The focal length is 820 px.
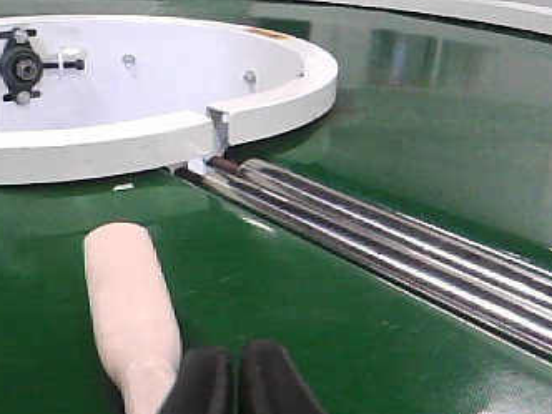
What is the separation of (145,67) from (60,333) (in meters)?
0.778

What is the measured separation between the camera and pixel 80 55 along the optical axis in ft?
3.853

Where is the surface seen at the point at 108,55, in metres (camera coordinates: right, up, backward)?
(-0.242, 0.220, -1.184)

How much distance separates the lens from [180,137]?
703 millimetres

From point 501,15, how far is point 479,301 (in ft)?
3.349

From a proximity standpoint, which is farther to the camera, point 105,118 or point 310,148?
point 105,118

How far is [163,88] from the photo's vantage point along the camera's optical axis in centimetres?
118.4

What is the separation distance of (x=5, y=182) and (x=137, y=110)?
1.836 feet

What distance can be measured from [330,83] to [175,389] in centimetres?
79.0

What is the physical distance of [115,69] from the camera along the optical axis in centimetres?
118.8

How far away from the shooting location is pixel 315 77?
0.883m

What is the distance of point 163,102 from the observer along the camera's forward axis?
1185 mm

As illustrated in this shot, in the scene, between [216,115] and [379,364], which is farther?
[216,115]

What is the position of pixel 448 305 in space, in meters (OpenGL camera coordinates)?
(0.106, -0.060, -0.516)

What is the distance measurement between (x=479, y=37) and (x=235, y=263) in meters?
0.914

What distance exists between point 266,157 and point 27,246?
0.270m

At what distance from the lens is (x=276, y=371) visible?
113mm

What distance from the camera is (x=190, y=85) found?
1169mm

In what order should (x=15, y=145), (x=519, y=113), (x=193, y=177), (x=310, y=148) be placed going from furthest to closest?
(x=519, y=113), (x=310, y=148), (x=193, y=177), (x=15, y=145)

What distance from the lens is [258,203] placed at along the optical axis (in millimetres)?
654

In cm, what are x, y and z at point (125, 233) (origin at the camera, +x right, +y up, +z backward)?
(-8.3, -1.5, -45.2)

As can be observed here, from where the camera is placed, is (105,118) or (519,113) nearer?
(519,113)

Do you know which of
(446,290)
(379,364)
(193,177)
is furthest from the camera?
(193,177)
